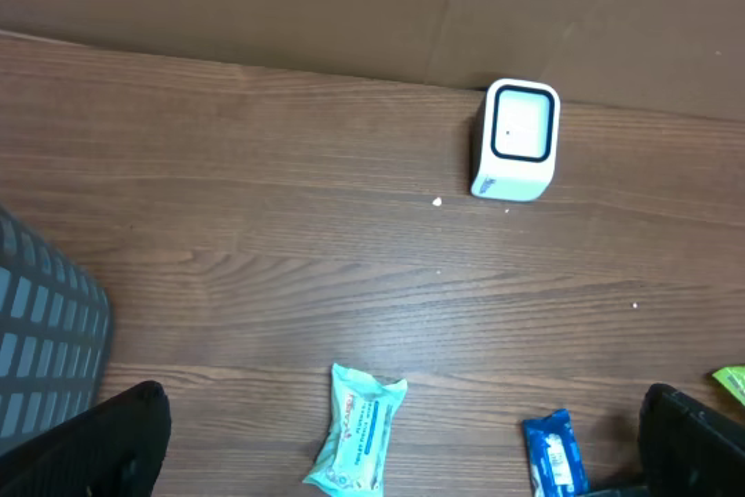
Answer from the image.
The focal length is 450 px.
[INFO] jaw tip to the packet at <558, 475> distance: 44.4 centimetres.
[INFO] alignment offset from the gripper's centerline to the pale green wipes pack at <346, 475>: 4.8 centimetres to the left, 30.1 centimetres down.
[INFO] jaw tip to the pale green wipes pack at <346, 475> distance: 37.0 centimetres.
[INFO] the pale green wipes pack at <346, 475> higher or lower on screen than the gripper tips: Lower.
